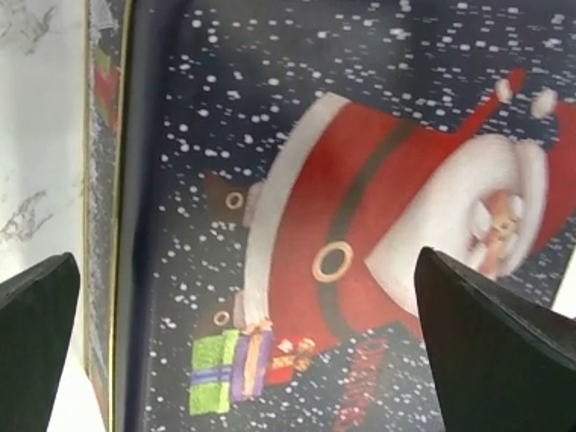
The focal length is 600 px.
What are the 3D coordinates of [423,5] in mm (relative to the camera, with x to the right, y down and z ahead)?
(32, -50, 139)

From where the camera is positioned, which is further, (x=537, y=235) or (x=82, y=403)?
(x=82, y=403)

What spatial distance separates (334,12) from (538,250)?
128 mm

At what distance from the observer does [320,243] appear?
0.163m

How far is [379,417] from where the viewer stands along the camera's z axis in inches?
8.61

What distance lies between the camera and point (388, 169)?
0.529ft

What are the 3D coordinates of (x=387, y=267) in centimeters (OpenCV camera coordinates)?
(2.9, 1.5, 18.1)

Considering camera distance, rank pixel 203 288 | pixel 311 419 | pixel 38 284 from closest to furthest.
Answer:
1. pixel 38 284
2. pixel 203 288
3. pixel 311 419

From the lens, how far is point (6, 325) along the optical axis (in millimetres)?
104

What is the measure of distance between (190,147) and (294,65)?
0.097ft

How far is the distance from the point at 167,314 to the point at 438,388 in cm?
6.7

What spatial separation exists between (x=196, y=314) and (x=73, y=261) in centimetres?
3.4

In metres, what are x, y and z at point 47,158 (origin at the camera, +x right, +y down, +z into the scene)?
(-0.075, -0.018, 0.179)

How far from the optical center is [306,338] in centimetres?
17.9

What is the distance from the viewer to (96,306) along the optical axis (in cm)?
19.2

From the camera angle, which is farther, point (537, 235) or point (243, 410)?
point (537, 235)

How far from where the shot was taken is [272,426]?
0.193 metres

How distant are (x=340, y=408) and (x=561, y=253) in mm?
98

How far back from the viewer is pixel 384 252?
6.95 inches

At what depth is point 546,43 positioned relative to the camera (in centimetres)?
16.6

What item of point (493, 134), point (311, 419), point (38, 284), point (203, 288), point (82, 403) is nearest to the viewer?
point (38, 284)

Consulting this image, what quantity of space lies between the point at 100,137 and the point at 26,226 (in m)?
0.049

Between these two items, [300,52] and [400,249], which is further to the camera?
[400,249]
